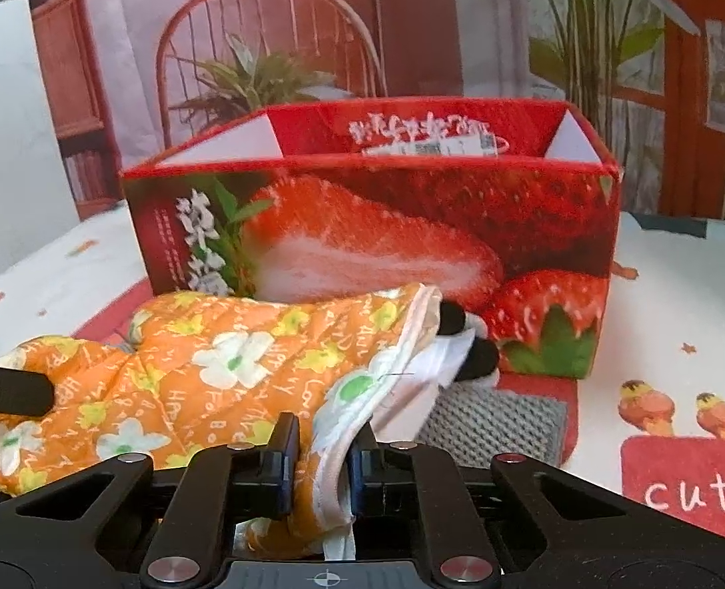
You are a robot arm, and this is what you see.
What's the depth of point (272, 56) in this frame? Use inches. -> around 27.9 in
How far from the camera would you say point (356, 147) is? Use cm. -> around 49.0 cm
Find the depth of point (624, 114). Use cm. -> around 57.9 cm
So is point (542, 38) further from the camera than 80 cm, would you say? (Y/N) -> N
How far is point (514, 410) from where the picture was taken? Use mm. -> around 227 mm
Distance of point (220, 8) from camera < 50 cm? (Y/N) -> N
